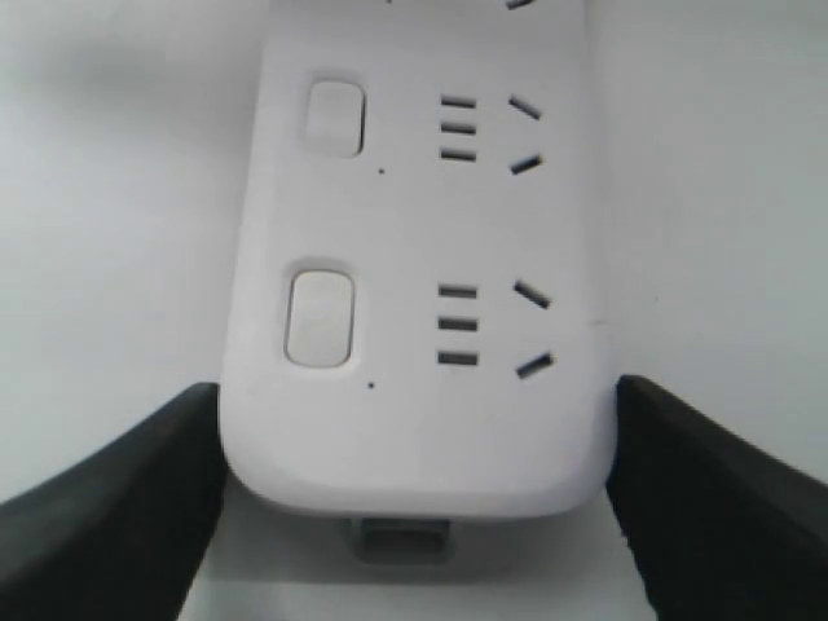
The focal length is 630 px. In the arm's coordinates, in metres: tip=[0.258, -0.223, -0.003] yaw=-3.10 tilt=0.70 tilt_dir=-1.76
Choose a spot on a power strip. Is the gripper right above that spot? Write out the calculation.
Power strip: pixel (418, 371)
Going straight down, the gripper lands at: (420, 451)
Error right in the picture ≈ -0.002 m
Error up in the picture ≈ 0.013 m
Picture right, in the arm's axes = (cos(yaw), sin(yaw)) = (cos(-3.10), sin(-3.10)) = (-0.999, -0.042)
Picture up, in the arm's axes = (-sin(yaw), cos(yaw)) = (0.042, -0.999)
Move = error right × picture right + error up × picture up = -0.002 × (-0.999, -0.042) + 0.013 × (0.042, -0.999) = (0.003, -0.013) m
New position = tip + move = (0.258, -0.223) + (0.003, -0.013) = (0.261, -0.236) m
Distance to move = √(0.003² + (-0.013)²) = 0.013 m
Lined up (within 0.02 m)? 0.013 < 0.02, so yes
